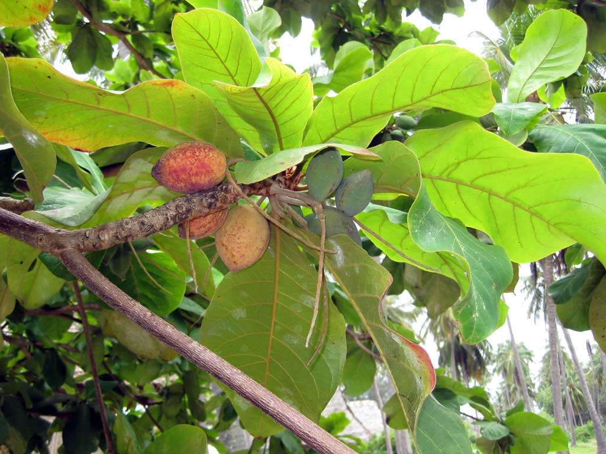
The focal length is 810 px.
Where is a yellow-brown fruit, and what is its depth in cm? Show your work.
Pixel: (190, 167)
Edges: (151, 172), (226, 162)
Span in pixels = √((226 − 151)² + (172 − 162)²) = 76 px
True span ≈ 5.6 cm
Distance from the camera = focal length × true span ÷ span in pixels = 810 × 5.6 ÷ 76 = 59.7 cm
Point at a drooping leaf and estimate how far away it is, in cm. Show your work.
Pixel: (116, 110)
Edges: (14, 94), (232, 130)
Span in pixels = √((232 − 14)² + (130 − 94)²) = 221 px
True span ≈ 17.0 cm
Distance from the camera = focal length × true span ÷ span in pixels = 810 × 17.0 ÷ 221 = 62.3 cm
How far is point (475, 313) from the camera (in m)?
0.582
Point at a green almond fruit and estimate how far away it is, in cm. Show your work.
Pixel: (334, 224)
Edges: (305, 216), (359, 233)
Span in pixels = √((359 − 305)² + (233 − 216)²) = 57 px
True span ≈ 4.4 cm
Distance from the camera = focal length × true span ÷ span in pixels = 810 × 4.4 ÷ 57 = 62.5 cm
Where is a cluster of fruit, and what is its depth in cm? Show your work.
Pixel: (224, 223)
Edges: (173, 146), (254, 261)
Span in pixels = √((254 − 173)² + (261 − 146)²) = 141 px
True span ≈ 11.2 cm
Distance from the camera = focal length × true span ÷ span in pixels = 810 × 11.2 ÷ 141 = 64.3 cm
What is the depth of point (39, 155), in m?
0.640
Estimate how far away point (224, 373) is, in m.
0.483
